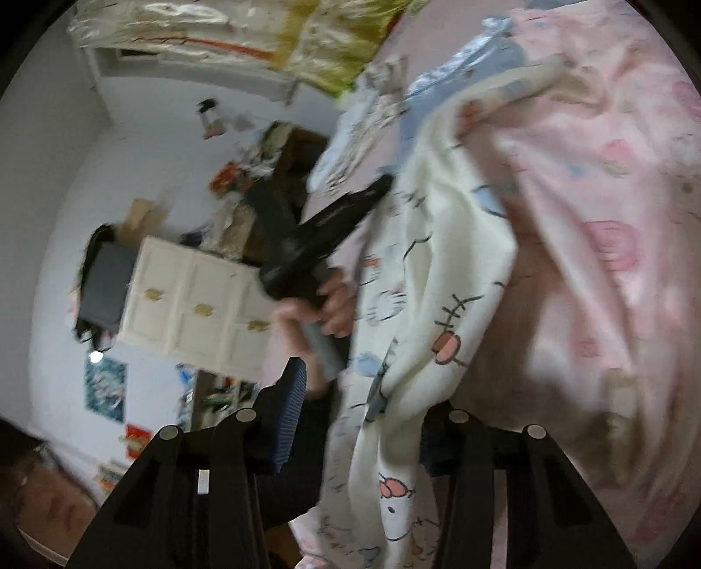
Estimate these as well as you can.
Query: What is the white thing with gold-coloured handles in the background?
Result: A cabinet or dresser
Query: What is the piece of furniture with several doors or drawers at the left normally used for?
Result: It is normally used for storing clothes or other household things.
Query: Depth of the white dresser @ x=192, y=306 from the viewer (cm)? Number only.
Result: 137
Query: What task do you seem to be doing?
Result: I seem to be picking up or folding a piece of printed fabric or clothing.
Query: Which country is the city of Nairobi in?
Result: Kenya
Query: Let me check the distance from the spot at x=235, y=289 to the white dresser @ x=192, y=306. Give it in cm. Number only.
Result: 28
